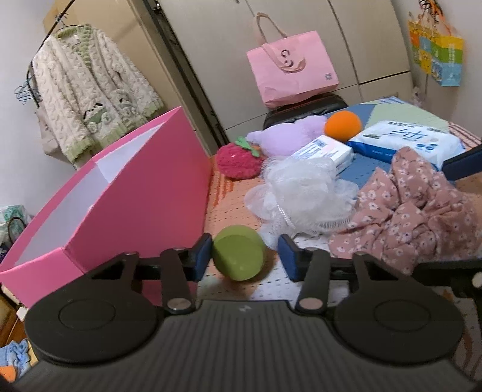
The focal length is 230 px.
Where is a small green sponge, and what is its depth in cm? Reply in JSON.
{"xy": [239, 256], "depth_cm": 13.6}
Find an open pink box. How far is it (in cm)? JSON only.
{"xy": [144, 193], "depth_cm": 15.0}
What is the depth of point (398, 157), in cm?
13.4
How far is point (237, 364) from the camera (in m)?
0.038
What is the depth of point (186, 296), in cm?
6.5
